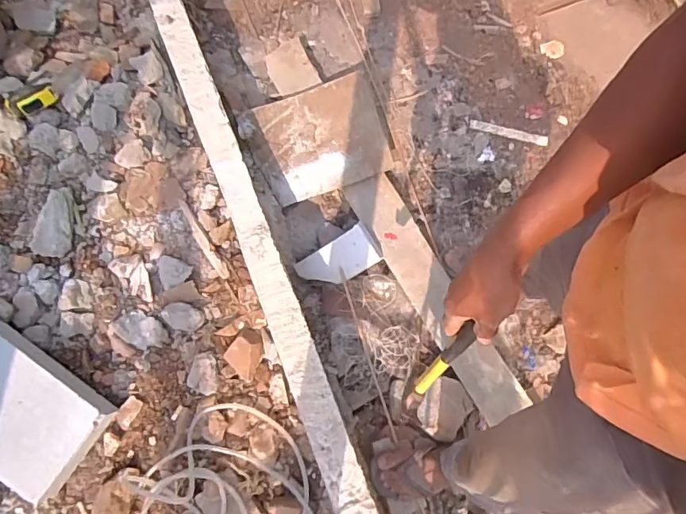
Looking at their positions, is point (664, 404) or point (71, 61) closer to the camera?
point (664, 404)

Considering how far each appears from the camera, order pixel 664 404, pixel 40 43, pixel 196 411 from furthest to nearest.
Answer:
pixel 40 43 > pixel 196 411 > pixel 664 404

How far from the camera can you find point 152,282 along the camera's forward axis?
3.410 ft

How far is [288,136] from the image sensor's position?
1.202 m

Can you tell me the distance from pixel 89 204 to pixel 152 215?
14.0 cm

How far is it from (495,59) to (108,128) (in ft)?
3.808

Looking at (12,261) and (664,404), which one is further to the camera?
(12,261)

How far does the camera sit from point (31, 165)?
1.065m

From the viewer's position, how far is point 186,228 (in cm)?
108.9

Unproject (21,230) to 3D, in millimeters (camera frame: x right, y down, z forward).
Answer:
(-700, -58, 1023)

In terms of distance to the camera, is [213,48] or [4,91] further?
[213,48]

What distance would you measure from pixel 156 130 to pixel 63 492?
0.810m

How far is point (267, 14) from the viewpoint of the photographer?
1.434 meters

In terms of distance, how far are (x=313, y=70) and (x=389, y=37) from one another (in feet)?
1.040

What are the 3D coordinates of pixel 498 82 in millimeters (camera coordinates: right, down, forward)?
(484, -543, 1463)

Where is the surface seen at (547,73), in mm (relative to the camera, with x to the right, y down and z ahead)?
(666, -599, 1529)

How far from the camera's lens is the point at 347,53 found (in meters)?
1.421

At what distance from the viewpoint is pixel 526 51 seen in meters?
1.560

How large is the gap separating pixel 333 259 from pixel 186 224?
1.158 feet

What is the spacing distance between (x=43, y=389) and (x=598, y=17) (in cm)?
194.7

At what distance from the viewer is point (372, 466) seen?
3.400 ft

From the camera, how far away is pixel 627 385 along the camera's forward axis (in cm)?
39.3

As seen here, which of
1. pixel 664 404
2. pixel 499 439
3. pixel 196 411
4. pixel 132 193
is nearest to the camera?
pixel 664 404
